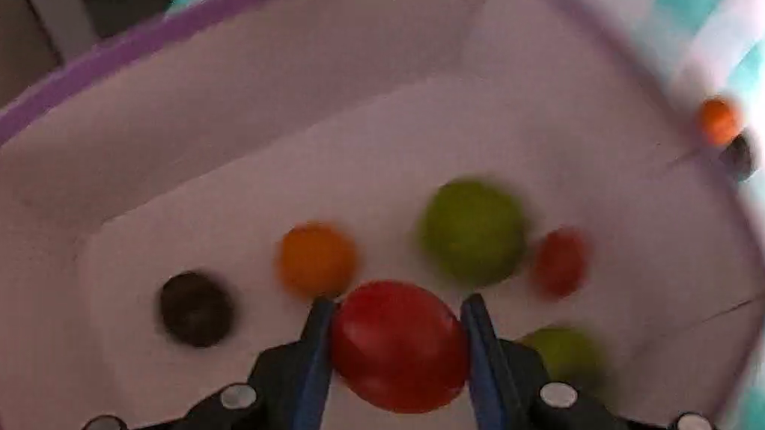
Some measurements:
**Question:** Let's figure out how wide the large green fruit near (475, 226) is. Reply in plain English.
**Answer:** Around 5.3 centimeters across.

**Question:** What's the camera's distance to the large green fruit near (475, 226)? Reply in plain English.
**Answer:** It's about 21.3 centimeters away.

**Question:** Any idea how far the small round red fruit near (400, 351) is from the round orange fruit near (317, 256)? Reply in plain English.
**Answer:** approx 12.5 centimeters

